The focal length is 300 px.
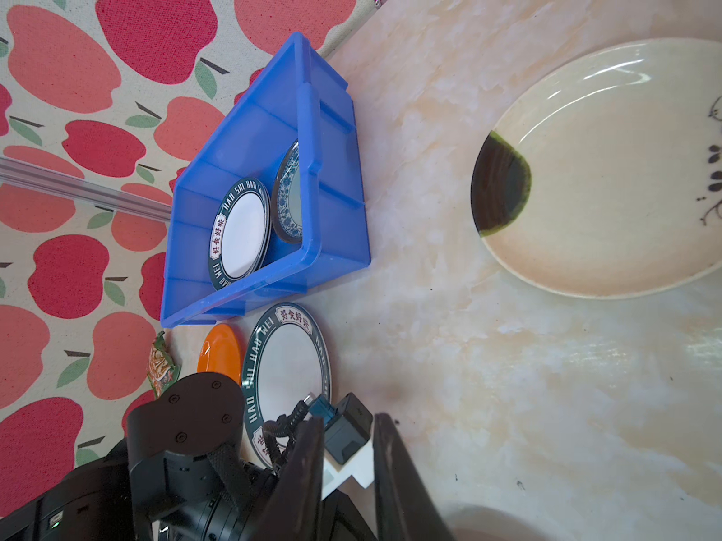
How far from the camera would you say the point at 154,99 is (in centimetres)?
51.5

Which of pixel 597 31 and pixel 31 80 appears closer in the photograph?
pixel 597 31

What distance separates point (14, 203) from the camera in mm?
617

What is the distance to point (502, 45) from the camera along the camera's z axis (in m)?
0.262

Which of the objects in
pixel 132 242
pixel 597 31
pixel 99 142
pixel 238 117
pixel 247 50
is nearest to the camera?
pixel 597 31

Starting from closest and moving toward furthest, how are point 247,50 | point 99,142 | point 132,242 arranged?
point 247,50, point 99,142, point 132,242

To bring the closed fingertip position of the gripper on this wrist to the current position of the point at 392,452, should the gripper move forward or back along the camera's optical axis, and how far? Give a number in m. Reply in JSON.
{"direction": "back", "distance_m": 0.019}

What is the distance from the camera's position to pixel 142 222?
803mm

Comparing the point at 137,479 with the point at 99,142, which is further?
the point at 99,142

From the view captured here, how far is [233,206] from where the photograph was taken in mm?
508

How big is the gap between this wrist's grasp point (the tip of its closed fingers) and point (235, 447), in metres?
0.148

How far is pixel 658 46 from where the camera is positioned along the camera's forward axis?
0.598 ft

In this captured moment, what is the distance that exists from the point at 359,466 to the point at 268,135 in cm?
39.9

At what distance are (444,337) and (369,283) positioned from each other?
0.095 metres

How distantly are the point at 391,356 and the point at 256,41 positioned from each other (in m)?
0.469

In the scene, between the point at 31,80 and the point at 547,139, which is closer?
the point at 547,139

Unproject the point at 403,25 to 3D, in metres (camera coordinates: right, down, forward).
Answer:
(0.048, -0.265, 0.341)

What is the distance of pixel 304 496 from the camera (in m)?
0.064

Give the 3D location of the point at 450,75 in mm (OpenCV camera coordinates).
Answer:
(86, -178, 292)

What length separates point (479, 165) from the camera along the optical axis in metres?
0.241

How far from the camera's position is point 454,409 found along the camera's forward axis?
0.806ft

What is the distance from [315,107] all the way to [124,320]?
2.449ft

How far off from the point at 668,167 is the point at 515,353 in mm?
137

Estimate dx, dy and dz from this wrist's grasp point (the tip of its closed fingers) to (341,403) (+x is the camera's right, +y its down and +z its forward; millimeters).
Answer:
(-9, 46, 133)

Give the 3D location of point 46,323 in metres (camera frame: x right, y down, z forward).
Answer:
(-0.672, 0.106, 0.618)

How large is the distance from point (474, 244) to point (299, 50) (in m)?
0.249

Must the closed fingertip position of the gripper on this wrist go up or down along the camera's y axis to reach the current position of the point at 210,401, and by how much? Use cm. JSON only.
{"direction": "down", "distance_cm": 3.6}
